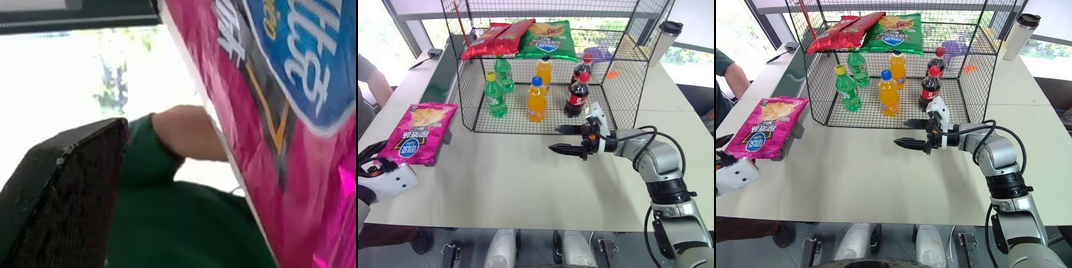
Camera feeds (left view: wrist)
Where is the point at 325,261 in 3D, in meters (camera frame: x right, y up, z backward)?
(0.032, -0.028, -0.104)

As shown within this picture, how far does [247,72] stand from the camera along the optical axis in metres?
0.141

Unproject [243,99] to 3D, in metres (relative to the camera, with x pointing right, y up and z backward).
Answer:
(0.020, 0.011, -0.147)

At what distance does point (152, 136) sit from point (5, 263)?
70.9 centimetres

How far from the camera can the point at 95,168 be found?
0.089m

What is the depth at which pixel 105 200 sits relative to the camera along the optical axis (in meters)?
0.095

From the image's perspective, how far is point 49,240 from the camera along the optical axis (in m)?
0.071

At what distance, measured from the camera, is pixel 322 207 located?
102 millimetres

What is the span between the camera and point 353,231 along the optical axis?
0.091m

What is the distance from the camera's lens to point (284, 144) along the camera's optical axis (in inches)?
4.81

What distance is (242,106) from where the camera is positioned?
149 millimetres

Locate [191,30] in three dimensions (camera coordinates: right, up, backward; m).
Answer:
(0.006, 0.042, -0.196)

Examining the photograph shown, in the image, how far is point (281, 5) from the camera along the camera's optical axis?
4.30 inches

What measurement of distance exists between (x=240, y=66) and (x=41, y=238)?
0.299ft
